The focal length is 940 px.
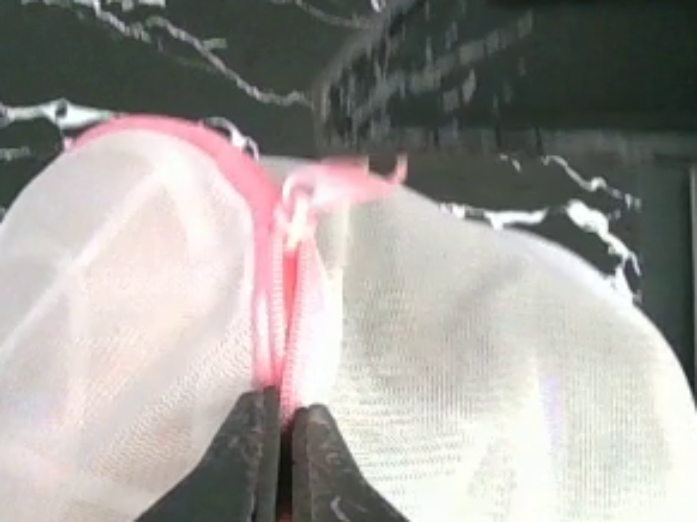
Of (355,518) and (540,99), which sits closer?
(355,518)

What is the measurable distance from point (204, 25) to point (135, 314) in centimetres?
26.5

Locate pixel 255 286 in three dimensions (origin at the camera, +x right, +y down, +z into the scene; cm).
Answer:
(-1.6, 0.4, 16.1)

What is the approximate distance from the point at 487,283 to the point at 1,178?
0.217 meters

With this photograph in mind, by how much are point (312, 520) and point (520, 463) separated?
0.321 ft

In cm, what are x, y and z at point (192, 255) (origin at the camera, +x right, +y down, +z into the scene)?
(-2.9, -0.1, 17.1)

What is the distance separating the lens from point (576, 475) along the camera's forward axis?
0.187 meters

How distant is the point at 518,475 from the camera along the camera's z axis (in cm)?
18.2

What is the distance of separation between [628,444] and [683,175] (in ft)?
0.994

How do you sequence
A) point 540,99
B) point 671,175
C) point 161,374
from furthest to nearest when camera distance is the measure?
1. point 671,175
2. point 161,374
3. point 540,99

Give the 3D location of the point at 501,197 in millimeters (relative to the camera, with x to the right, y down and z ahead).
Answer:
(67, -27, 415)

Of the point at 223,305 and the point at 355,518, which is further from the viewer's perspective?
the point at 223,305

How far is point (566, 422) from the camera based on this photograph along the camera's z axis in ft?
0.631

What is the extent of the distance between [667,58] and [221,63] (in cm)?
29.8

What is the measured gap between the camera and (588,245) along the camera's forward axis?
1.375 feet

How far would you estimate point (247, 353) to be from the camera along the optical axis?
15.4cm

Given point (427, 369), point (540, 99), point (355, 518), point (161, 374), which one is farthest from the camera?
point (427, 369)

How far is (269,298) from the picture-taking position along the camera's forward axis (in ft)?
0.522

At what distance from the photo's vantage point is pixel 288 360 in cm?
15.2

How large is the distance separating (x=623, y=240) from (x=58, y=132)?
24.9 cm

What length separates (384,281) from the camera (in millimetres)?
195

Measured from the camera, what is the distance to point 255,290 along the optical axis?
0.161 metres

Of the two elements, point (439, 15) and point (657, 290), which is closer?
point (439, 15)
